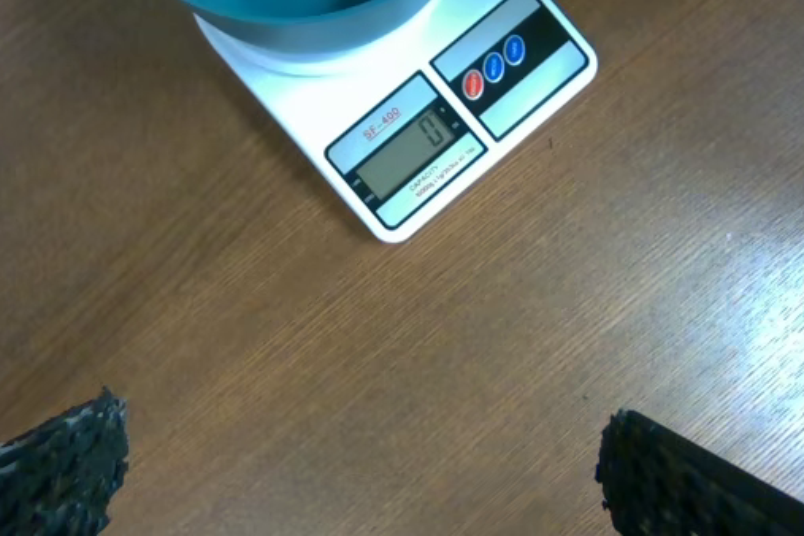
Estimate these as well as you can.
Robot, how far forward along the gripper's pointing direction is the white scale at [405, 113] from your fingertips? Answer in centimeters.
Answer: Still 20.3 centimeters.
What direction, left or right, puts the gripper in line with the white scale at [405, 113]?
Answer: Easy: right.
